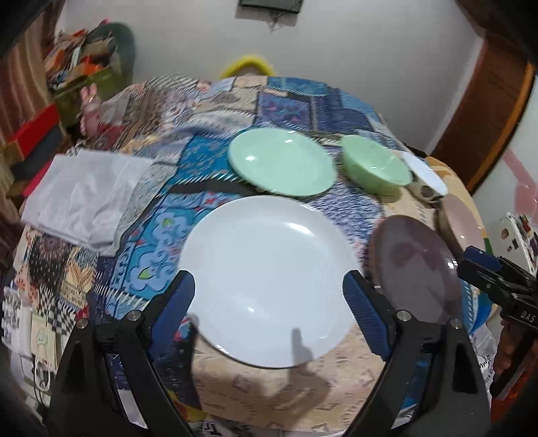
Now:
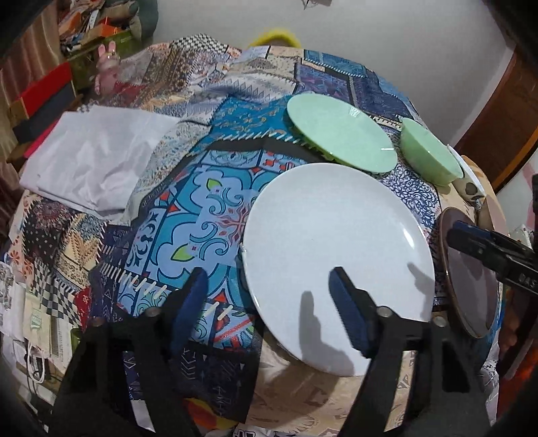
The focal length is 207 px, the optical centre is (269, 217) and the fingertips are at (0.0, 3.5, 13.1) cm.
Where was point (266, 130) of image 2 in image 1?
[211, 172]
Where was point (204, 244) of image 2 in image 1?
[159, 267]
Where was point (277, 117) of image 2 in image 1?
[223, 158]
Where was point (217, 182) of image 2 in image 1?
[171, 220]
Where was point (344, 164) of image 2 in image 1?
[274, 194]
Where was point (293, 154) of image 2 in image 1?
[231, 190]
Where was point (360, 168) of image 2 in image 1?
[290, 195]
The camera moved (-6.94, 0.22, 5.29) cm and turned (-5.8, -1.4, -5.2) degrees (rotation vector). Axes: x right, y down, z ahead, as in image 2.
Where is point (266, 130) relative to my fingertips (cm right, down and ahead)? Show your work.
Match in image 1: (211, 172)
Lens distortion: small
With the camera's turn undone = (211, 172) rotated by (5.8, 1.4, 5.2) degrees = (220, 145)
Shift in x = 220 - 266 = -46 px
Pixels from centre = 220 - 269 = -49 px
Depth = (focal length * move right - pixels from centre * move ahead) / shift = (207 * (-6.94) - (-49) * 5.29) / (-46) = (-1436.58 - (-259.21)) / (-46) = -1177.37 / (-46) = 25.6 cm
Right of the camera ~ -0.4 cm
Down from the camera ~ -11.5 cm
From the fingertips = (right, down, depth) - fingertips = (-0.4, -11.5, 25.6) - (0.0, 3.5, 13.1) = (-0.4, -15.0, 12.5) cm
Would closing now pinch that exact spot? no
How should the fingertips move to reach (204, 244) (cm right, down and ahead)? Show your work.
Match in image 1: (159, 267)
Lens distortion: too large to triangulate
Depth ~ 15.6 cm
Right of the camera ~ -5.1 cm
Down from the camera ~ 2.1 cm
From the fingertips = (right, down, depth) - fingertips = (-5.1, 2.1, 15.6) - (0.0, 3.5, 13.1) = (-5.1, -1.4, 2.5) cm
Would closing now pinch that exact spot? no
